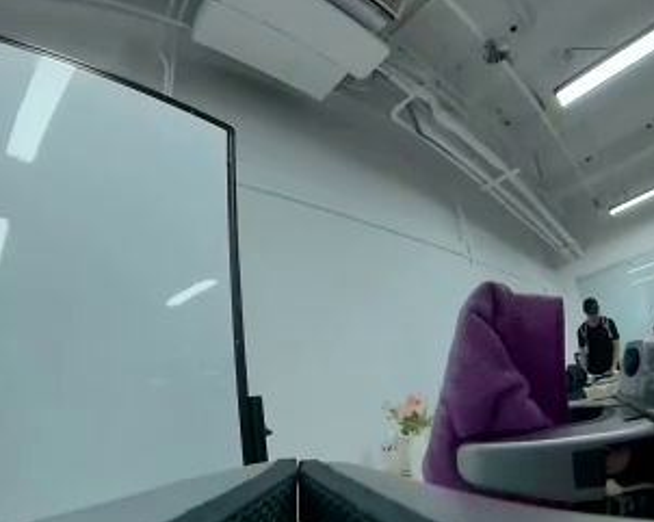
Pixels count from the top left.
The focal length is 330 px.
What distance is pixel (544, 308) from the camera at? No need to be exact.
15 centimeters, roughly.
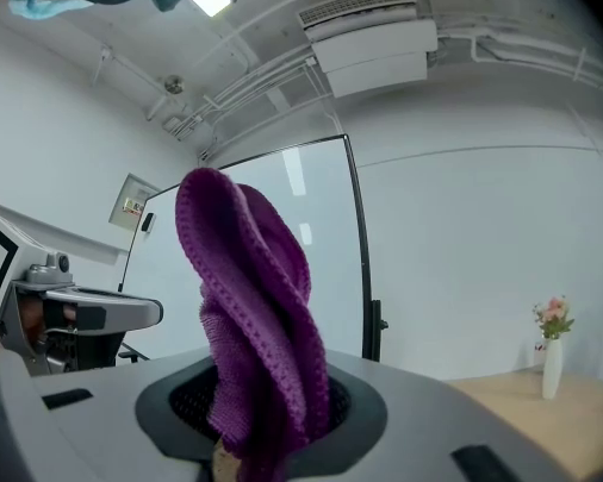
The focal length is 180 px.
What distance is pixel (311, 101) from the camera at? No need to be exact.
165 centimeters, roughly.
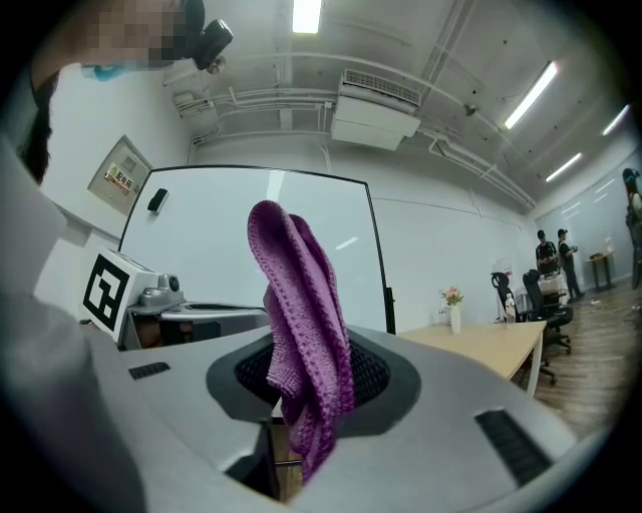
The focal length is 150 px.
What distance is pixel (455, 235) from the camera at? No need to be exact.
156 centimeters, roughly.
